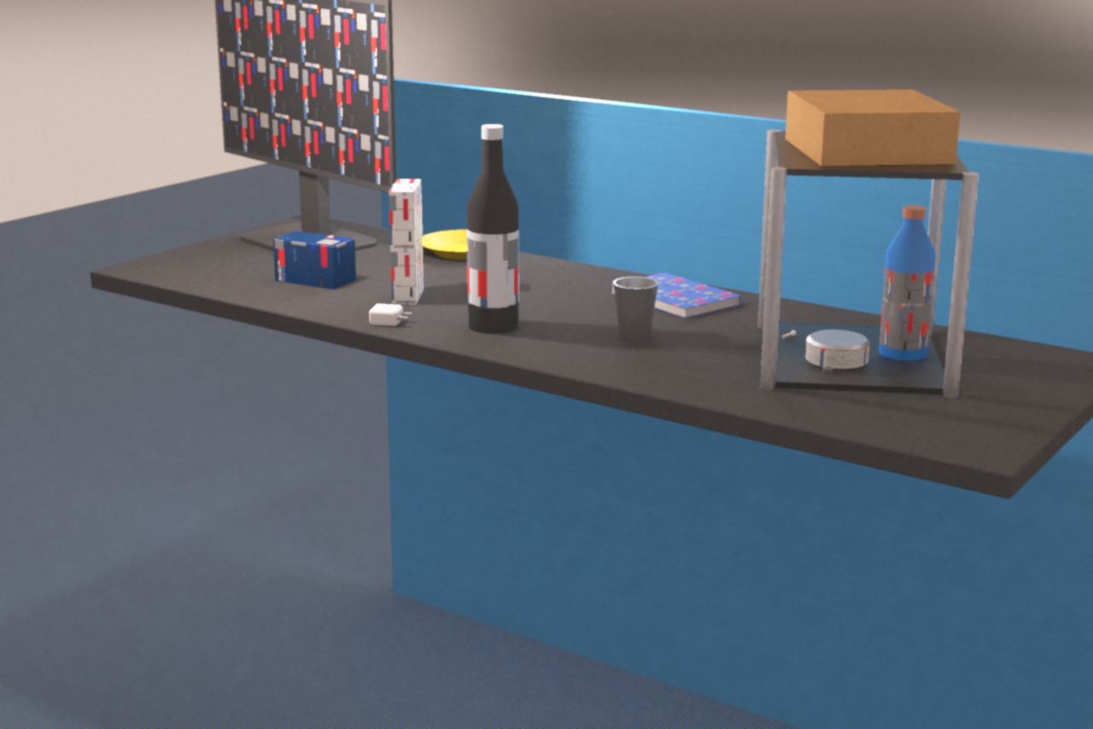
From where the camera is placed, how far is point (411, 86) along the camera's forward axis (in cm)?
313.0

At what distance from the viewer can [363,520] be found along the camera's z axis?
154.10 inches

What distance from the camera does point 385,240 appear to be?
285.1cm

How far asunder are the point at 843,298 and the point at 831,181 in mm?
205

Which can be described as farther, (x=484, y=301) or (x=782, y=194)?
(x=484, y=301)

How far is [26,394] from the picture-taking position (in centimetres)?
479.3

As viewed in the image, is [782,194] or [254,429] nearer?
[782,194]

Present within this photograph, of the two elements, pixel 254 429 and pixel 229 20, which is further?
pixel 254 429

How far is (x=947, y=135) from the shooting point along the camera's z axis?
6.592 ft

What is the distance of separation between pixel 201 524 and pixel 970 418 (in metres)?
2.387

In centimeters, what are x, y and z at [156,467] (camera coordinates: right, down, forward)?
(-105.6, 27.9, 424.0)

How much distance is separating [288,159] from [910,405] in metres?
1.298

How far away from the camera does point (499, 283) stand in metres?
2.286

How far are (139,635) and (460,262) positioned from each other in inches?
48.17

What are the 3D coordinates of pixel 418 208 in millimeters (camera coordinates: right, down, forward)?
(-200, -245, 2457)

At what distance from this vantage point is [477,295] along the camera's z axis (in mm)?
2297

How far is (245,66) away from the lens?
285.2cm
